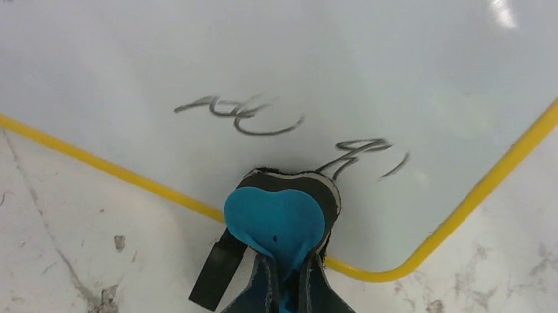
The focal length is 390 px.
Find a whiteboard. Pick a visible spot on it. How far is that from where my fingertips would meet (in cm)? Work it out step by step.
Where the fingertips would meet: pixel (292, 264), depth: about 14.9 cm
Whiteboard: pixel (398, 84), depth: about 13.1 cm
Forward = object depth - fingertip depth = 13.1 - 14.9 = -1.8 cm
Right of the fingertips: about 3.6 cm
Down from the fingertips: about -6.3 cm
Distance = sqrt(forward^2 + right^2 + down^2) = sqrt((-1.8)^2 + 3.6^2 + (-6.3)^2) = 7.5 cm
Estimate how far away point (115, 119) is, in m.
0.159
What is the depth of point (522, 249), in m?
0.249
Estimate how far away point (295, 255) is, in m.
0.132
